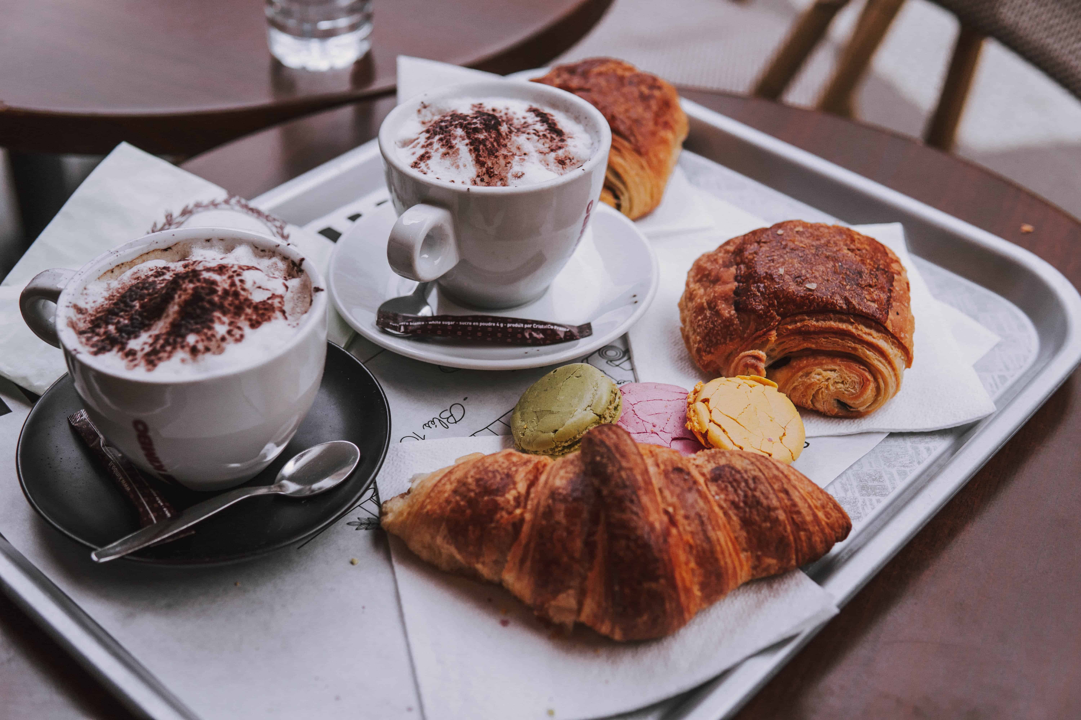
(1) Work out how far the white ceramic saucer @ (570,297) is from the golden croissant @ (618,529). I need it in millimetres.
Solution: 195
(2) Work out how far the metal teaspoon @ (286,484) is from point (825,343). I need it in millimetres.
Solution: 254
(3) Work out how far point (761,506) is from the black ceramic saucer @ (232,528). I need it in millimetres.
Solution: 208
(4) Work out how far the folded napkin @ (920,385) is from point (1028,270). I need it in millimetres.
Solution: 133
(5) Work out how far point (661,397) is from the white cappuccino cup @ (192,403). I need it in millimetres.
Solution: 222
